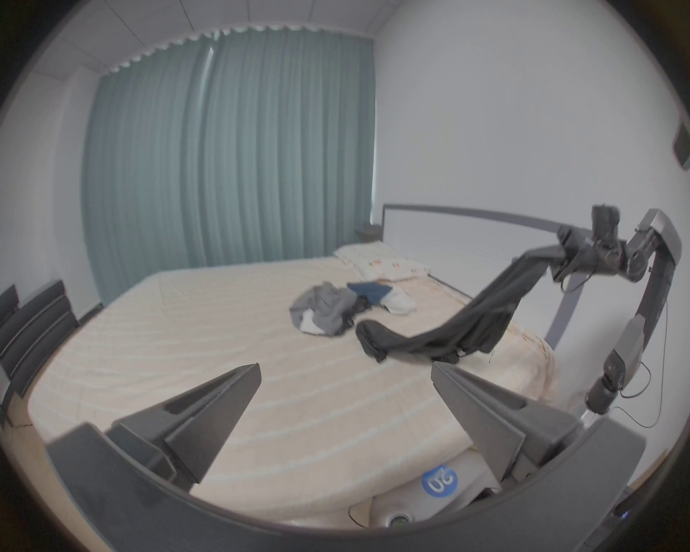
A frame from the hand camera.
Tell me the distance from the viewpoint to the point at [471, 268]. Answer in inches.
31.9

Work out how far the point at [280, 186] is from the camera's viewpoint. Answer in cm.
153.9

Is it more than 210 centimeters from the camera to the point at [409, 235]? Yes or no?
no

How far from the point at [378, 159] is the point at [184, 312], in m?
1.921

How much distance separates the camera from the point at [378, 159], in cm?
162.0

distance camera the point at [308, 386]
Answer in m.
0.428

